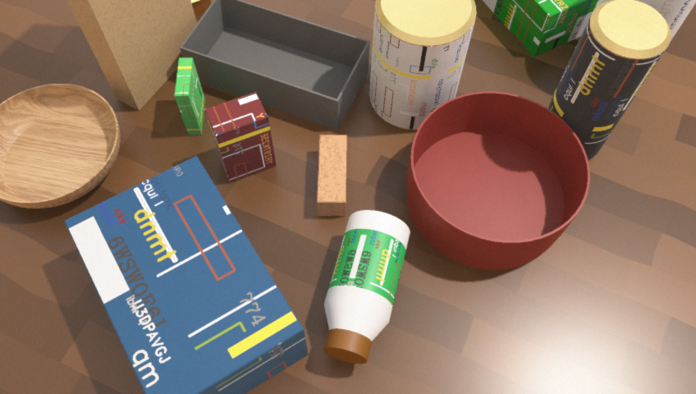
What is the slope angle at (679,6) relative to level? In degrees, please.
90
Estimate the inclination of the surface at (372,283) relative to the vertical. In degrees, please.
74
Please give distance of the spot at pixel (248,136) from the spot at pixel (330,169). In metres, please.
0.068
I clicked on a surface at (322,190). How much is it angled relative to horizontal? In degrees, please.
1
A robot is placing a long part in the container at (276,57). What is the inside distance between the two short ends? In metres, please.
0.140
